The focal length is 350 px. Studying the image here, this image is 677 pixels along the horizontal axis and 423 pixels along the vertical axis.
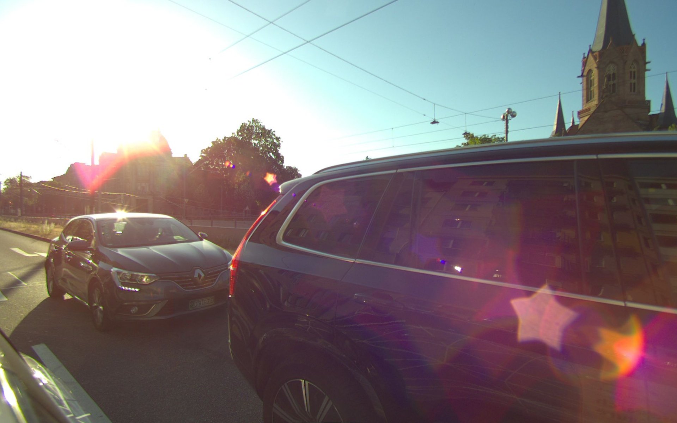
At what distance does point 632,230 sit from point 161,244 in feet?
17.5

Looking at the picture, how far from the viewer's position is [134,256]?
445 cm

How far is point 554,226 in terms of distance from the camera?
1.24 meters

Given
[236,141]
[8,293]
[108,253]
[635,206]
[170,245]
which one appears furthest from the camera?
[236,141]

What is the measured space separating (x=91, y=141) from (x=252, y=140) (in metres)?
37.9

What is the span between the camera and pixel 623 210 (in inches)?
46.5

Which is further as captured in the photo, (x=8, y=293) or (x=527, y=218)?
(x=8, y=293)

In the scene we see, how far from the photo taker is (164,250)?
4525 millimetres

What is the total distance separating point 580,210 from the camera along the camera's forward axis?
1.23m

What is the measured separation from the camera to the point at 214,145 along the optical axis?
72441mm

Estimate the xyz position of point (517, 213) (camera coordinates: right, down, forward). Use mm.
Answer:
(694, 12, 1330)

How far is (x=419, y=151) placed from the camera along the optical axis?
5.63 feet

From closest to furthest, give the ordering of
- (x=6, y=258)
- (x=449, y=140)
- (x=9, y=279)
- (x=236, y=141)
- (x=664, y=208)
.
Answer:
1. (x=664, y=208)
2. (x=449, y=140)
3. (x=9, y=279)
4. (x=6, y=258)
5. (x=236, y=141)

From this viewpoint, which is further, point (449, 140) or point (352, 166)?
point (352, 166)

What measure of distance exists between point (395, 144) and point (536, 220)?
85cm

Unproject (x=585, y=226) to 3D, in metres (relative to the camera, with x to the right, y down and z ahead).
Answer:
(0.89, 0.06, 1.24)

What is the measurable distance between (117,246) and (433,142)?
4743mm

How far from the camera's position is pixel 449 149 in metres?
1.63

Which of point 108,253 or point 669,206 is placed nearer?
point 669,206

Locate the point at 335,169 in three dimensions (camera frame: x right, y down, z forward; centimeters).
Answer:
(1, -23, 205)

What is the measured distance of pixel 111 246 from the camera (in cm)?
474

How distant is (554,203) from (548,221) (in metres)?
0.13

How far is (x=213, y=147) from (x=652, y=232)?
76.8m
